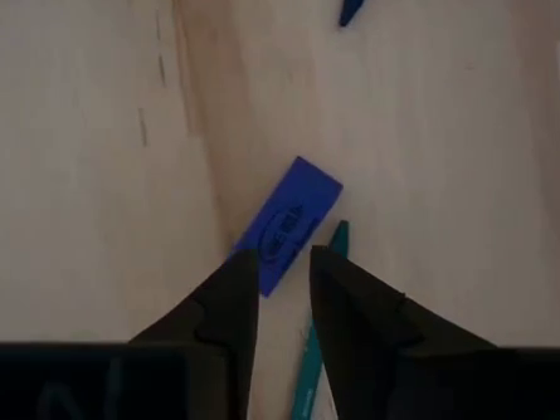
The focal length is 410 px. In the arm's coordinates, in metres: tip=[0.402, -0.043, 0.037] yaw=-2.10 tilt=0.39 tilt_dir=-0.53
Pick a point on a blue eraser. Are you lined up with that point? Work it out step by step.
Blue eraser: at (288, 223)
Where the gripper would land: (282, 254)
Offset right in the image ≈ 0.002 m
Offset up in the image ≈ 0.012 m
Image right, in the arm's axes = (cos(yaw), sin(yaw)) = (cos(-2.10), sin(-2.10)) = (-0.505, -0.863)
Image up, in the arm's axes = (-sin(yaw), cos(yaw)) = (0.863, -0.505)
Move = offset right · image right + offset up · image up = 0.002 · (-0.505, -0.863) + 0.012 · (0.863, -0.505) = (0.009, -0.008) m
Target = tip + move = (0.402, -0.043) + (0.009, -0.008) = (0.411, -0.051) m
Length of the move = √(0.009² + (-0.008)²) = 0.012 m
Lined up (within 0.02 m)? 0.012 < 0.02, so yes
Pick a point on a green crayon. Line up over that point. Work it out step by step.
Green crayon: at (308, 375)
Where the gripper would land: (282, 254)
Offset right in the image ≈ 0.010 m
Offset up in the image ≈ -0.047 m
Image right, in the arm's axes = (cos(yaw), sin(yaw)) = (cos(-2.10), sin(-2.10)) = (-0.505, -0.863)
Image up, in the arm's axes = (-sin(yaw), cos(yaw)) = (0.863, -0.505)
Move = offset right · image right + offset up · image up = 0.010 · (-0.505, -0.863) + (-0.047) · (0.863, -0.505) = (-0.046, 0.015) m
Target = tip + move = (0.402, -0.043) + (-0.046, 0.015) = (0.356, -0.028) m
Length of the move = √((-0.046)² + 0.015²) = 0.048 m
Lined up already (within 0.02 m)? 0.048 ≥ 0.02, so no
